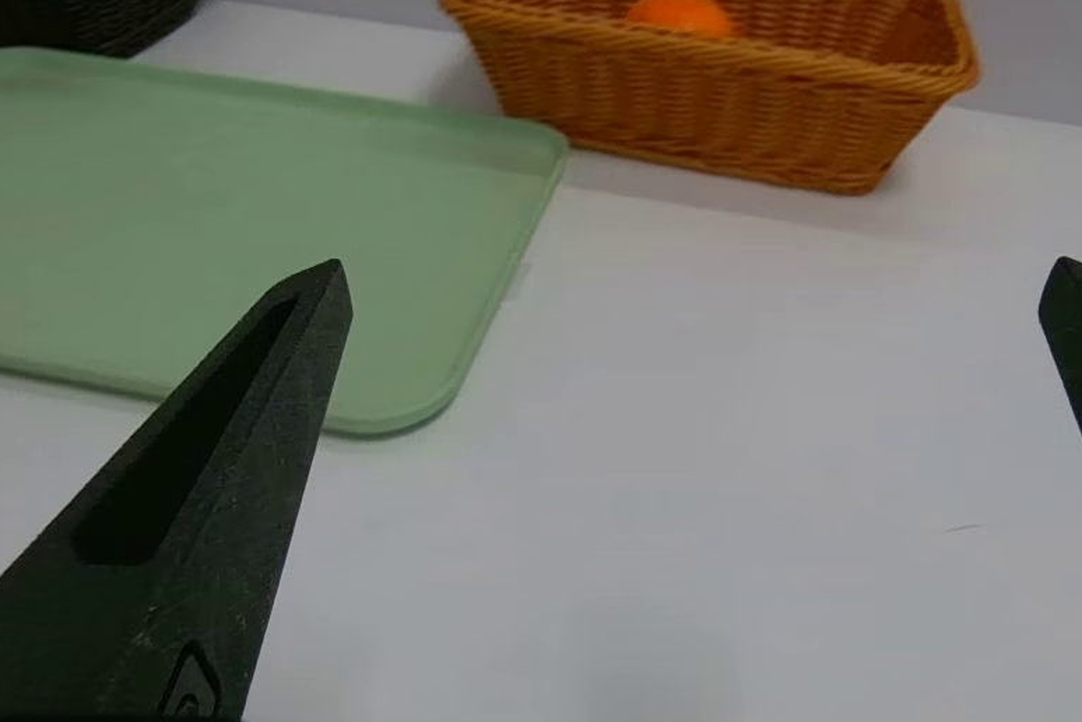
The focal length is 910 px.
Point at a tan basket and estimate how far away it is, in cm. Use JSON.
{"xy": [796, 102], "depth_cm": 47.2}
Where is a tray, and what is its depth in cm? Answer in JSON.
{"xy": [38, 221], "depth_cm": 42.7}
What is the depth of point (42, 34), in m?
0.559
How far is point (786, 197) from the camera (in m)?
0.511
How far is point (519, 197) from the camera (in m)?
0.481
